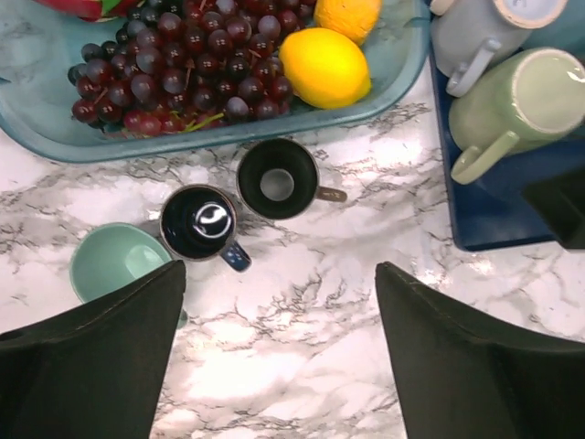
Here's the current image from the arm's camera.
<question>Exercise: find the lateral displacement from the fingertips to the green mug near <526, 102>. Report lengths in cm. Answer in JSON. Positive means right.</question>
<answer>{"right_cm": 20.1}</answer>
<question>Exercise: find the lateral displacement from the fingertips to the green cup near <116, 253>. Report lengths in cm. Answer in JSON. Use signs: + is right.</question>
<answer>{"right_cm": -16.9}</answer>
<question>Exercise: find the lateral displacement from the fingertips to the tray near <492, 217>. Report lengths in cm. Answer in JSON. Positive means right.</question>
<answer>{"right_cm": 22.2}</answer>
